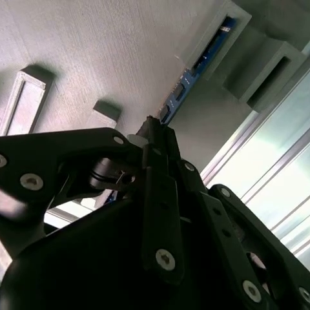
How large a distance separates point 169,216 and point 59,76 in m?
0.117

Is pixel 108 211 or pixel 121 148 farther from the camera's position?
pixel 121 148

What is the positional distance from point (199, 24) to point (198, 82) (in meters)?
0.032

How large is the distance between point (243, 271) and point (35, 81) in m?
0.140

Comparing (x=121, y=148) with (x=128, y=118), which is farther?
(x=128, y=118)

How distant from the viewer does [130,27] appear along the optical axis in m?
0.142

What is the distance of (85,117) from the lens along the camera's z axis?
0.550ft

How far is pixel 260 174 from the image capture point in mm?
201

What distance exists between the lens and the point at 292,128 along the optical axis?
183 millimetres

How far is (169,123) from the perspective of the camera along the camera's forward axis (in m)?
0.158

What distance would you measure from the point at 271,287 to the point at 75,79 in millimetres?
145

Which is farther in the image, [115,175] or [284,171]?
[284,171]

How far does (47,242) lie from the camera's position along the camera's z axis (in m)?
0.063

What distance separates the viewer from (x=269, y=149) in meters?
0.190

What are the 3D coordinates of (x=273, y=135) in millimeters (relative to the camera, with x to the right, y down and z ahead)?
(83, -13, 185)

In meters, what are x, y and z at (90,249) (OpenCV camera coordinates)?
(-0.017, 0.025, 0.067)

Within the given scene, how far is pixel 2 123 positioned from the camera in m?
0.156
